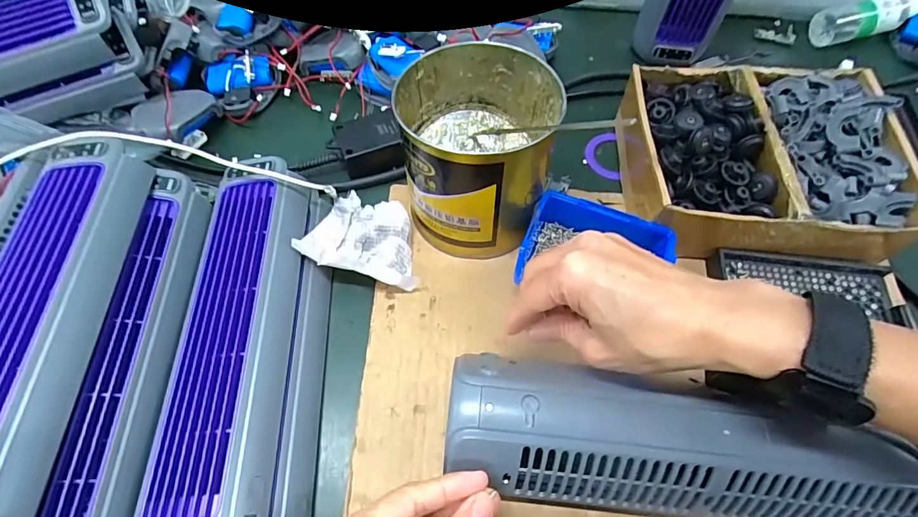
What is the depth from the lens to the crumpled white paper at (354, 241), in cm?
38.6
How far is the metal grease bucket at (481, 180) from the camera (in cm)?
37.3
